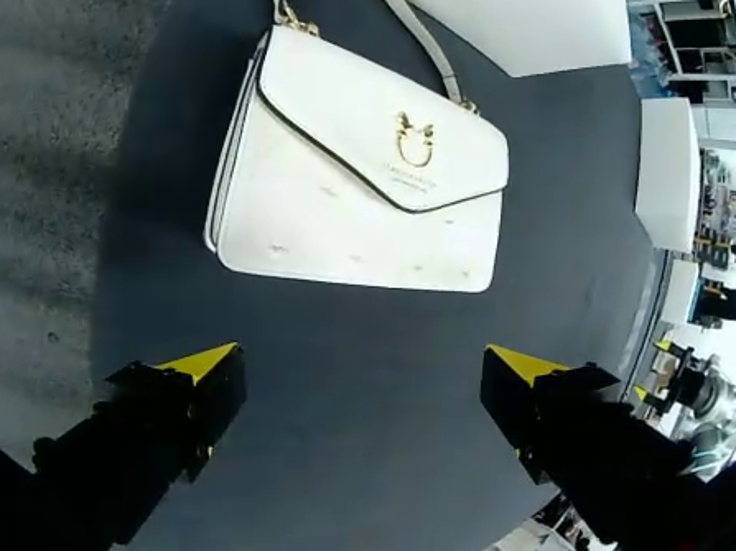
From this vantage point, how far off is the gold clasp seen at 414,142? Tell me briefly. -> The camera is 19.4 cm from the gold clasp seen at 414,142.
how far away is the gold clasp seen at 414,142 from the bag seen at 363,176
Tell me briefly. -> They're about 4.3 cm apart.
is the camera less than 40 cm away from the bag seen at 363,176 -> Yes
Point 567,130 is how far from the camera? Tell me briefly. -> Point 567,130 sits about 39.7 cm away.
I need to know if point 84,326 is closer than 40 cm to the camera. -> Yes
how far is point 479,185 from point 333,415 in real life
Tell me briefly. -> About 22.7 cm apart.
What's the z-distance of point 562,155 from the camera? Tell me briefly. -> Roughly 40.0 cm from the viewpoint.
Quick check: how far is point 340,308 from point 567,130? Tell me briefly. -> It's about 39.3 cm.
